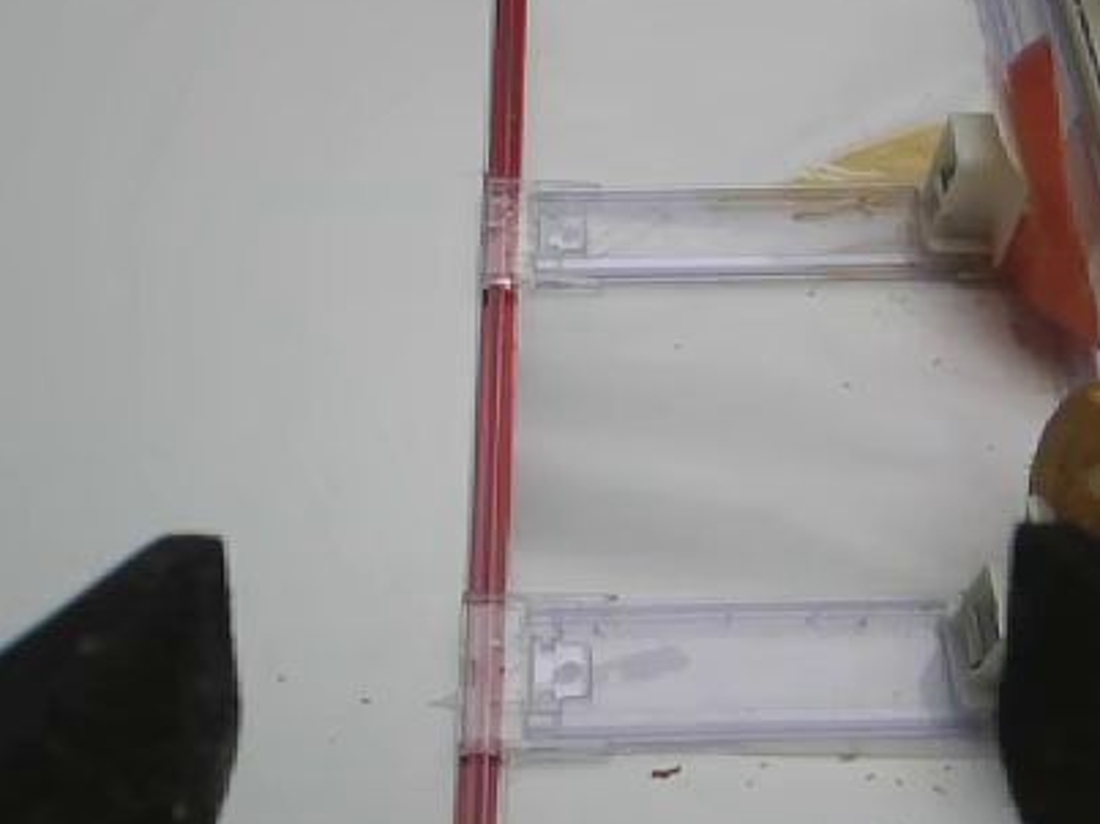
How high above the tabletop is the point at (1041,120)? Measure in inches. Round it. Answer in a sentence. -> It's 2 in up.
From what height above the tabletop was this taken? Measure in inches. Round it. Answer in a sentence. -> It's 13 in up.
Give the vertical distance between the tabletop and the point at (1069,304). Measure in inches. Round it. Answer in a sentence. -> It's 1 in up.
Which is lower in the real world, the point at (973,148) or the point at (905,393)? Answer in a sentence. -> It's the point at (905,393).
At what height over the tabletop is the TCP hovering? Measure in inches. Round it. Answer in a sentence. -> The drop is 8 in.
